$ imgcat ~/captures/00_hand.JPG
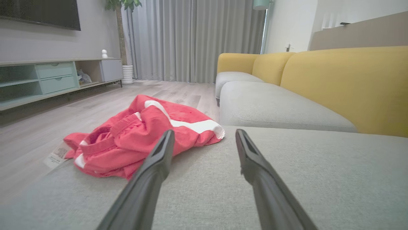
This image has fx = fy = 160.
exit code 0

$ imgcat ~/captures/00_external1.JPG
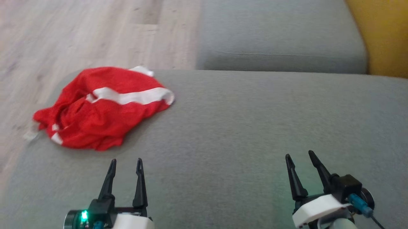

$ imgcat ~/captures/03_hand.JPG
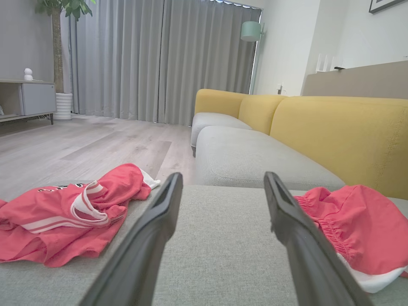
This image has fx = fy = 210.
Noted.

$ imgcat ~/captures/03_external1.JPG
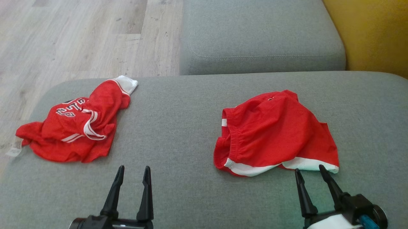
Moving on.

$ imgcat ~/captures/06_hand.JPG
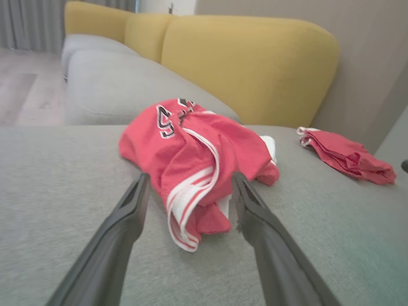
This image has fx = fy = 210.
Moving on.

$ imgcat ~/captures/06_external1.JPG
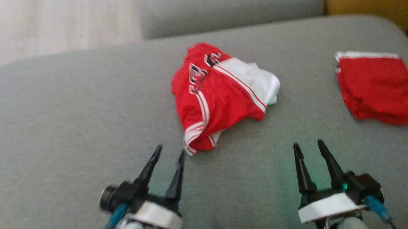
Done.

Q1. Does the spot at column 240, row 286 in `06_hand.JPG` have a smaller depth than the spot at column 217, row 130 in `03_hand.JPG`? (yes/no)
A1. Yes

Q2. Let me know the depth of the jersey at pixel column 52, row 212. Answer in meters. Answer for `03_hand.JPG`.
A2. About 0.29 m

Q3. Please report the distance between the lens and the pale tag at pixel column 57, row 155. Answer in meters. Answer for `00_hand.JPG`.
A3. About 0.30 m

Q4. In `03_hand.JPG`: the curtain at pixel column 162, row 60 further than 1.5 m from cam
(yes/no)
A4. Yes

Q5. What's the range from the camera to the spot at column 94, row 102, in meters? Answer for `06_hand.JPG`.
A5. About 0.55 m

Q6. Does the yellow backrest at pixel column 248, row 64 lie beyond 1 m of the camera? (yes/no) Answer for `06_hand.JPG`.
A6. No

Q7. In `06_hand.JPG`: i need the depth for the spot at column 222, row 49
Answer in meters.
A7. About 0.94 m

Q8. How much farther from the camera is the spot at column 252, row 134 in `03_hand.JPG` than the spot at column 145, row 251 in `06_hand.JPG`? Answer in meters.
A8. 1.27 m

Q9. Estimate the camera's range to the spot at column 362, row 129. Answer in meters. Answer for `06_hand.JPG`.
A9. About 0.79 m

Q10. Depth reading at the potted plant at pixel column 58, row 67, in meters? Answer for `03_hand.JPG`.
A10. About 2.81 m

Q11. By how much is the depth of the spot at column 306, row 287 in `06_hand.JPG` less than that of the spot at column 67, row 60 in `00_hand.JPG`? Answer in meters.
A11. 1.57 m

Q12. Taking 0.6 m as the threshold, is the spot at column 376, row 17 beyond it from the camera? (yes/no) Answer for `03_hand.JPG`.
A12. Yes

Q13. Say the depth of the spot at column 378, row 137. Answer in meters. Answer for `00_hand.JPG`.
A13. About 0.45 m

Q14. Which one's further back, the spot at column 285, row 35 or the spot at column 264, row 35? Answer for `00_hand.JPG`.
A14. The spot at column 264, row 35

